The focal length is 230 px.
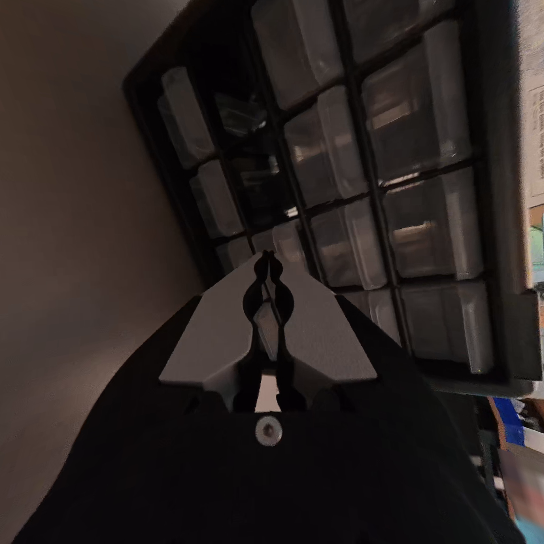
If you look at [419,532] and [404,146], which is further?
[404,146]

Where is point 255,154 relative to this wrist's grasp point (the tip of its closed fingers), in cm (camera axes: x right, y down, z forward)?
(-1.0, -7.0, 0.9)

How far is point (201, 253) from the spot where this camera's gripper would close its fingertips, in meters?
0.07

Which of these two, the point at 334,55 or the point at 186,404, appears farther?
the point at 334,55

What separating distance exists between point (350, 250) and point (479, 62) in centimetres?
9.6

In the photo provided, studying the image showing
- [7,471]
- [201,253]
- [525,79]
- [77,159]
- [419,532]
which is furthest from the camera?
[525,79]

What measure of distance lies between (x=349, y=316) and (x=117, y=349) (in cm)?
14.7

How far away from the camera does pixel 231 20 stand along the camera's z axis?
5.17 inches

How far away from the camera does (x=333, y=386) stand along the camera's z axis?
0.207ft

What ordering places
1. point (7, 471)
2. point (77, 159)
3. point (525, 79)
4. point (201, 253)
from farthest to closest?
1. point (525, 79)
2. point (201, 253)
3. point (77, 159)
4. point (7, 471)

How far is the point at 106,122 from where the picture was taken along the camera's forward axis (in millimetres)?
163

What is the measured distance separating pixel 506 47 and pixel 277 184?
0.11 metres

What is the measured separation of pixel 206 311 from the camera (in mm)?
88

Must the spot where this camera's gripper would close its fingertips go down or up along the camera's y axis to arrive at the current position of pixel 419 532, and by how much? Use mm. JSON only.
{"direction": "down", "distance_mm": 56}

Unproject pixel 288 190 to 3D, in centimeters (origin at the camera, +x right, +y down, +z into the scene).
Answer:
(1.1, -5.5, 15.5)

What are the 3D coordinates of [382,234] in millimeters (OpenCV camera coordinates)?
(67, -22, 138)

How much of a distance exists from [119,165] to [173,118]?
0.05m

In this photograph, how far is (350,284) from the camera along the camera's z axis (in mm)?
160

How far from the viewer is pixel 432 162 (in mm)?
114

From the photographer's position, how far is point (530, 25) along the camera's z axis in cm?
25.5

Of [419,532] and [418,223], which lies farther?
[418,223]

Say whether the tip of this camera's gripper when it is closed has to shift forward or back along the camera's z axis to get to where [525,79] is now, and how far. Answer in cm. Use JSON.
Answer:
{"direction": "forward", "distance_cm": 11.6}

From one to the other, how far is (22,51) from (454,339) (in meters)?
0.30

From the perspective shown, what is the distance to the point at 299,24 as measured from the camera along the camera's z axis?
0.11 metres

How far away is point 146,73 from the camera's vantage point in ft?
0.51

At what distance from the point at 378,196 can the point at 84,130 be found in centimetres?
19.3

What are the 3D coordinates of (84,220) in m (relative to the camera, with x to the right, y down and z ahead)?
(-0.118, -0.032, 0.143)
